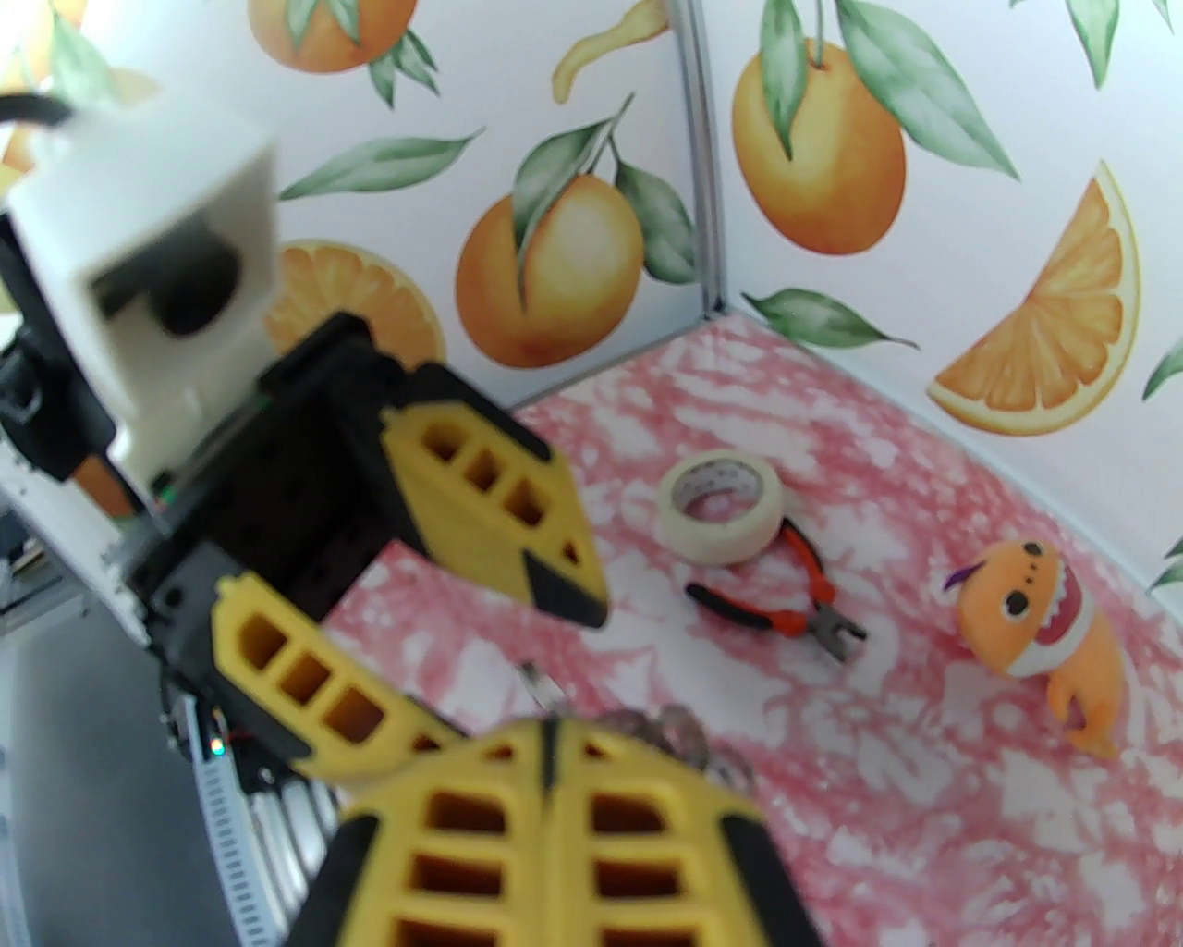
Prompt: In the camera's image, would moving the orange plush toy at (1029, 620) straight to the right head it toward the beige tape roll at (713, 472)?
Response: no

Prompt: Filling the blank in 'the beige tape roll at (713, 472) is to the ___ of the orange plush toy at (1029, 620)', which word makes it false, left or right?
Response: right

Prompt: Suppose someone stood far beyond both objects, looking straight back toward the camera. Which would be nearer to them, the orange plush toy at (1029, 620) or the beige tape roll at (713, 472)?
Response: the beige tape roll

